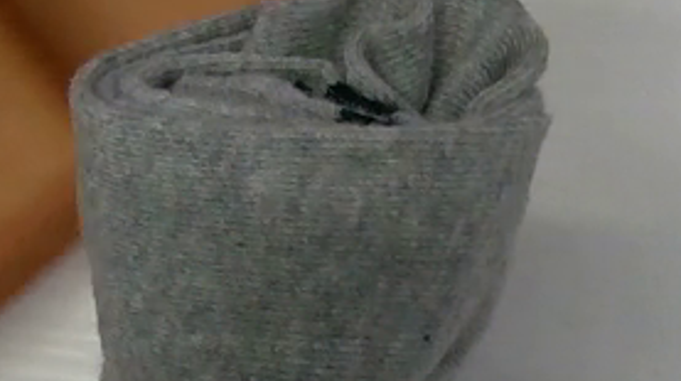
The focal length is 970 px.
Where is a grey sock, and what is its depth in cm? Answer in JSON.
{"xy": [308, 165], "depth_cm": 10.0}
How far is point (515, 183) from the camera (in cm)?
11.5
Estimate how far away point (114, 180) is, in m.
0.107
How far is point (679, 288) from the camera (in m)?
0.271
